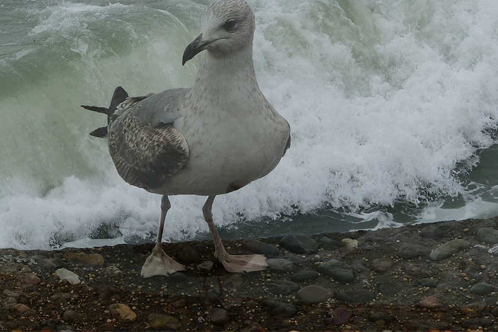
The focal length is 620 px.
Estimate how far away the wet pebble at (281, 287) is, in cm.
429.7
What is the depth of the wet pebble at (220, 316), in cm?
392.2
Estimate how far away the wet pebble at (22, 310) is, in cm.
380.9
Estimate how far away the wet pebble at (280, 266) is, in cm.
459.0
